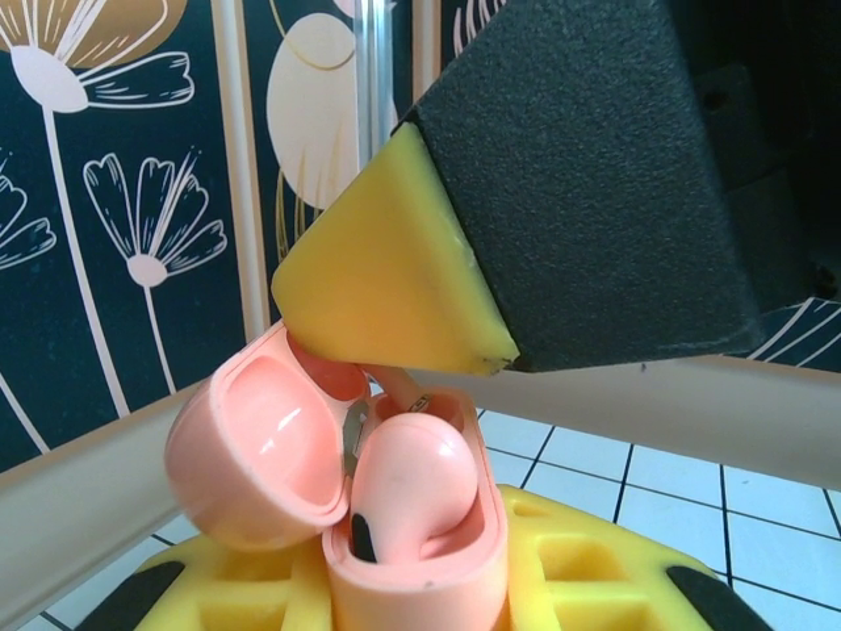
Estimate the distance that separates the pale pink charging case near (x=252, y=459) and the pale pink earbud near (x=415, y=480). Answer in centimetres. About 1.8 cm, straight-line.
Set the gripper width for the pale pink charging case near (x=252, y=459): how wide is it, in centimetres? 2.2 cm or so.
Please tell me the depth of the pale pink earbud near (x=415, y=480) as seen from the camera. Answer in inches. Depth: 2.3 in.
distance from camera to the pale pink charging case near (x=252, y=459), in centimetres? It's 5.6 cm away.
